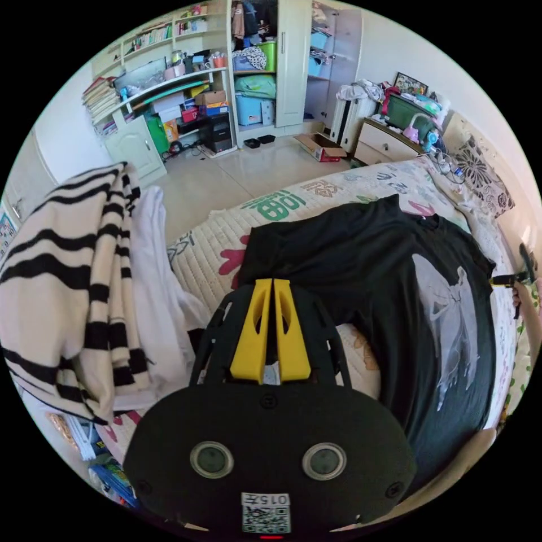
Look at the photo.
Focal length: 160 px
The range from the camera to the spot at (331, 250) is 205 mm.
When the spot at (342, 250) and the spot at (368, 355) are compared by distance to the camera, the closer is the spot at (368, 355).
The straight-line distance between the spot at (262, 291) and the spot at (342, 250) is 151 mm.
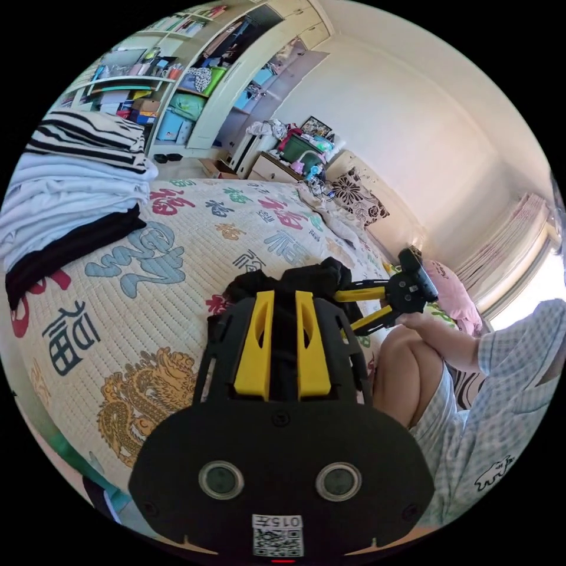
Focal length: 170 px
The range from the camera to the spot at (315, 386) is 61 mm.
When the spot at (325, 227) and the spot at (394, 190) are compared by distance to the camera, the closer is the spot at (325, 227).
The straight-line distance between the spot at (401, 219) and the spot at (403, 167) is 621 mm.
